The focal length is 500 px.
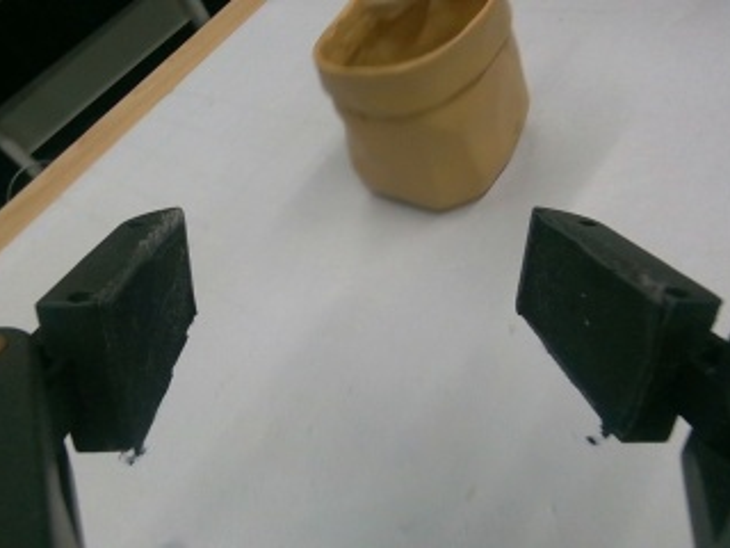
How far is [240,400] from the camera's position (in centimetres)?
19.7

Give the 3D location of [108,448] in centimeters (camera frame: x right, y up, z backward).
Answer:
(-4.1, -2.8, -7.5)

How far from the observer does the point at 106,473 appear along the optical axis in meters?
0.20

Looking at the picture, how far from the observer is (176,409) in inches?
8.03

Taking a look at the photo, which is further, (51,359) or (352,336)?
(352,336)

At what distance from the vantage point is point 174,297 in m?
0.10

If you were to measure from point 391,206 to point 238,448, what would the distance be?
12.7 centimetres

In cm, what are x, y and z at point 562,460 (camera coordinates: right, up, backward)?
(6.0, -5.7, -15.5)

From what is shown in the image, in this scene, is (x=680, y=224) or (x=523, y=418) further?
(x=680, y=224)

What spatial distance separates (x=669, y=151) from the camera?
0.687ft

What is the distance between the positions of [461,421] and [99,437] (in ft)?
0.40

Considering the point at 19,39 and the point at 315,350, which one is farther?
the point at 19,39

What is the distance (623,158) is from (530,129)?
0.04 metres

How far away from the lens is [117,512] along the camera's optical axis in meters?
0.18

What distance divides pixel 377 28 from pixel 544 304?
0.16m

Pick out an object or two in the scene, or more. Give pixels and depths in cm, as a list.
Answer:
- cup (432, 106): 17.7 cm

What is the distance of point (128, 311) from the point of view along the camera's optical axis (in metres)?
0.08

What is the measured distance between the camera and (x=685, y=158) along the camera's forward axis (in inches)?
8.08
